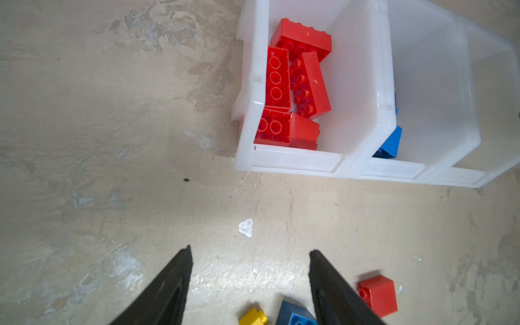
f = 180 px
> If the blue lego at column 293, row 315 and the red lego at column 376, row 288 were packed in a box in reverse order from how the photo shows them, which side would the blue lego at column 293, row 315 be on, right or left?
right
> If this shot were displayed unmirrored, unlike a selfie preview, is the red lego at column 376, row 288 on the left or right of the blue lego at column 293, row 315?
right
